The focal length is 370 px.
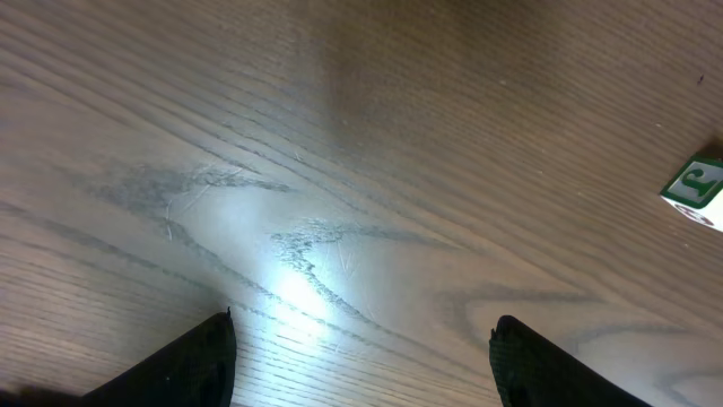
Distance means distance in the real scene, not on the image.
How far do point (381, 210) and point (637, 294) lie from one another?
0.634ft

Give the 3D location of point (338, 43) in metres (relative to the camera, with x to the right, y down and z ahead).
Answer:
(-0.013, -0.082, 0.188)

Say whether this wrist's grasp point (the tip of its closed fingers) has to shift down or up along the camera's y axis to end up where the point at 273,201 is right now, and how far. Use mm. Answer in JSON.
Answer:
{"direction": "up", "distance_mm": 35}

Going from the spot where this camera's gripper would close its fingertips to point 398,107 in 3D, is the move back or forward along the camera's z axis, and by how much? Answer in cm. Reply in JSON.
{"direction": "forward", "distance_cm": 10.5}

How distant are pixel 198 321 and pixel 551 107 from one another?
9.89 inches

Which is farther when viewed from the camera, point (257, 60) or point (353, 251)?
point (353, 251)

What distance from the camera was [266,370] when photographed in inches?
9.87

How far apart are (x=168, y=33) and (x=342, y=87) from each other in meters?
0.090

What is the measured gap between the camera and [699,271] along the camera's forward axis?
0.251 metres

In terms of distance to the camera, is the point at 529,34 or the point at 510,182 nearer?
the point at 529,34

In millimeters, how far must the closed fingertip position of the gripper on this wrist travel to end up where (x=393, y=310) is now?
153

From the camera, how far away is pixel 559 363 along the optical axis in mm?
68

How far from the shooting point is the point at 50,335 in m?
0.229

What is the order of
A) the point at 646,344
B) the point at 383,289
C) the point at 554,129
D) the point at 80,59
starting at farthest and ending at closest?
1. the point at 646,344
2. the point at 383,289
3. the point at 554,129
4. the point at 80,59

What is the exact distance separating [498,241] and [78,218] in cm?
24.9

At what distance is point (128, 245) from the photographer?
8.43 inches

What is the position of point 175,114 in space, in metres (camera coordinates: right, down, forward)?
(-0.100, -0.047, 0.193)

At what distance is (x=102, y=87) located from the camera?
18.6cm

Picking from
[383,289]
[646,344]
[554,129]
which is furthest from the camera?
[646,344]

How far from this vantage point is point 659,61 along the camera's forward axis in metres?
0.204

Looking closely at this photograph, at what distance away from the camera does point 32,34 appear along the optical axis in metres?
0.176

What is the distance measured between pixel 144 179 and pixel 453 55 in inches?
7.16

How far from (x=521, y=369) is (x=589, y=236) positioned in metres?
0.192

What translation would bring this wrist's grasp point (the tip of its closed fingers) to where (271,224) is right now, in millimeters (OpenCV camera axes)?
(-54, -22, 121)

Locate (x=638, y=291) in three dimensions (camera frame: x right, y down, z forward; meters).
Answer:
(0.191, 0.060, 0.253)

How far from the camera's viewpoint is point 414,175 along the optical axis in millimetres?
214
